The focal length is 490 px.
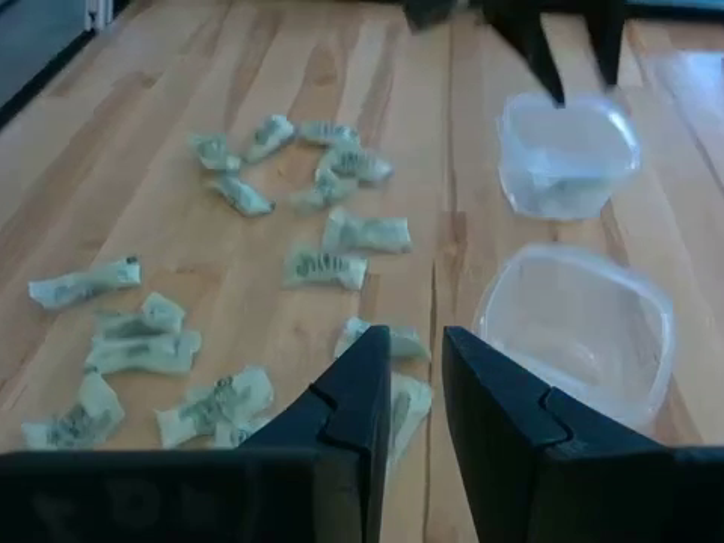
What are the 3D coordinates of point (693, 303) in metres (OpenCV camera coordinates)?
(0.207, 0.020, 0.298)

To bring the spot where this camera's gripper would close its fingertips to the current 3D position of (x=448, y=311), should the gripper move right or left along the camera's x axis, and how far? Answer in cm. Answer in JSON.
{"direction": "right", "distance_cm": 3.8}

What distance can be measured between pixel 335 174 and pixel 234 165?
76 mm

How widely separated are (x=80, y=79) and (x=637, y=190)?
19.73 inches

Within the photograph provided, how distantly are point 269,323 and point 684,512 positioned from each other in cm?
26.7

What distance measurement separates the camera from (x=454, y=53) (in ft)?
1.643

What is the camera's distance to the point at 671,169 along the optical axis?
381mm

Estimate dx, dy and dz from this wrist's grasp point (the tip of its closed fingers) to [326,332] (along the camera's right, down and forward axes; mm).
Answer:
(-35, 18, 179)

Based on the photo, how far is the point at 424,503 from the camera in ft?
0.749

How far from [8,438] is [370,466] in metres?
0.268

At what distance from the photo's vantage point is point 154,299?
0.291m

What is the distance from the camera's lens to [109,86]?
45.9cm

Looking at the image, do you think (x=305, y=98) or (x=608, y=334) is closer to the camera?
(x=608, y=334)

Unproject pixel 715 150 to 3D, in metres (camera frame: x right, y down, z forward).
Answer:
(0.297, -0.102, 0.398)

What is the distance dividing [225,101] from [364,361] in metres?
0.412

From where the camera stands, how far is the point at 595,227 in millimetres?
341

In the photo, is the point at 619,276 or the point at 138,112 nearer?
the point at 619,276

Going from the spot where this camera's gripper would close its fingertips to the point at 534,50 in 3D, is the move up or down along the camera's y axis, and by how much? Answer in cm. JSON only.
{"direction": "up", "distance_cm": 15.0}

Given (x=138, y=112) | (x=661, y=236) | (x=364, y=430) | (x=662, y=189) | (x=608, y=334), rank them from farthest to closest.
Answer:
1. (x=138, y=112)
2. (x=662, y=189)
3. (x=661, y=236)
4. (x=608, y=334)
5. (x=364, y=430)

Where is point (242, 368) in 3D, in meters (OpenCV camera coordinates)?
(-0.066, 0.054, 0.273)

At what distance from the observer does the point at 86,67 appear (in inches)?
19.04

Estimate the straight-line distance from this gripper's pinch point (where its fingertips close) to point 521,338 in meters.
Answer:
0.191

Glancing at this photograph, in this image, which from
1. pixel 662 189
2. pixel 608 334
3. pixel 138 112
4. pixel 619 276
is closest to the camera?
pixel 619 276

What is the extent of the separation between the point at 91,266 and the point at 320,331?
0.519 feet

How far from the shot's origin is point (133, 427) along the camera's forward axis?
0.829 ft

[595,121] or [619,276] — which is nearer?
[619,276]

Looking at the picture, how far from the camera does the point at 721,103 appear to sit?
44.3 centimetres
